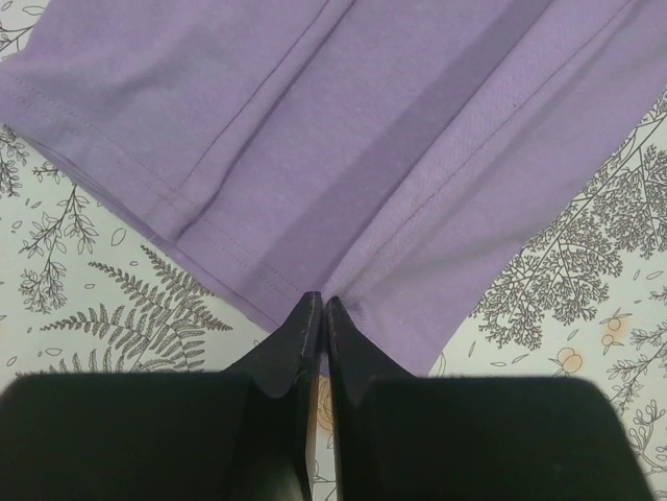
Query: What's the range from the camera to the spot at pixel (485, 68), in centimeters?
Result: 20.0
Query: please estimate depth for the spot at pixel (141, 318)
I need it in centimeters.
Result: 20.9
Query: distance camera the spot at pixel (165, 16)
I need it in centimeters.
Result: 19.4
Query: What's the distance from my viewpoint to the spot at pixel (427, 295), in centimeters?
Result: 20.5
Query: Estimate how far from the lens the spot at pixel (122, 365) is. I need it in centimeters.
Result: 21.1
Query: Find the distance between the spot at pixel (535, 261) and the camera. I need it in centimeters.
Result: 21.1
Query: Less than 30 centimeters from the camera: is that where the spot at pixel (362, 50) is? True or false?
Result: true
Query: What's the 3D distance the spot at pixel (122, 365) to the spot at pixel (141, 318), in centimeters?
Result: 2.7
